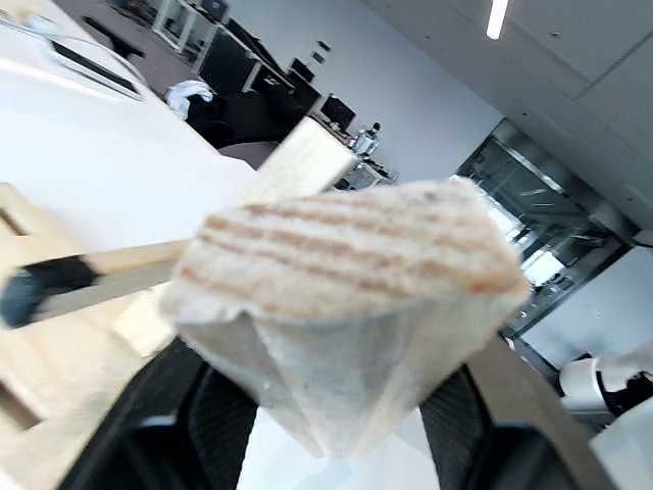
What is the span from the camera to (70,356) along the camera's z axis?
0.20 m

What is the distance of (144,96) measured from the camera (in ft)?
2.29

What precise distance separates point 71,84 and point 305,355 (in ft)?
2.39

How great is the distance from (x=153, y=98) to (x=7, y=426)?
78.2 cm

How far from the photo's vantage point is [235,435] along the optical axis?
0.226 feet

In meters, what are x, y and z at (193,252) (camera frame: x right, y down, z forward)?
(-0.026, -0.003, 0.058)

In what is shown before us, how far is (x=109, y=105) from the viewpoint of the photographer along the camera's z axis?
56.2 centimetres

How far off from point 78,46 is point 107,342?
762mm

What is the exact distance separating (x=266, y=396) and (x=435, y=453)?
0.138ft

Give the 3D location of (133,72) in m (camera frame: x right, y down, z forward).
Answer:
(-0.487, -0.472, 0.753)

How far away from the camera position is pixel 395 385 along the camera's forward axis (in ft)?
0.20

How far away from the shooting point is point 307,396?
2.52 inches

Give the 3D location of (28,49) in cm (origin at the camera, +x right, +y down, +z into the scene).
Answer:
(-52.6, -37.5, 51.6)

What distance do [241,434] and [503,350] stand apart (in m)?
0.06

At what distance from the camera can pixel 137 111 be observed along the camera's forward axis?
615 millimetres

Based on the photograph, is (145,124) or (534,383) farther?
(145,124)

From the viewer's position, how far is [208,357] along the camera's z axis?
0.06 m

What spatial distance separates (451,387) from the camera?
6.2 cm

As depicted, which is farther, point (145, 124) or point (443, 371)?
point (145, 124)

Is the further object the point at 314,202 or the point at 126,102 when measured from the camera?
the point at 126,102
